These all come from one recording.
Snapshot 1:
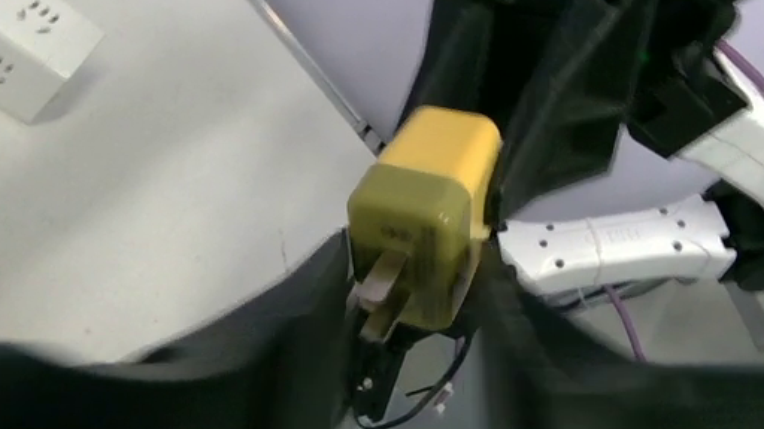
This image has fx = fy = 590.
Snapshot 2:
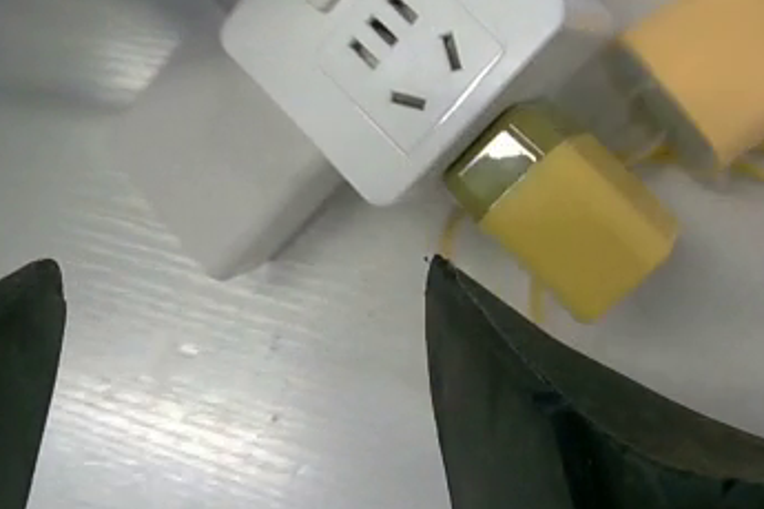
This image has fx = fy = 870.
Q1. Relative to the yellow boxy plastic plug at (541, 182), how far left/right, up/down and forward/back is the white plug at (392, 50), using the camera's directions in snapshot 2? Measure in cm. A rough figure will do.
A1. 3cm to the left, then 3cm up, then 1cm forward.

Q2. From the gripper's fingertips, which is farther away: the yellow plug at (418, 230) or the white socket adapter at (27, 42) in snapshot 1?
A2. The white socket adapter.

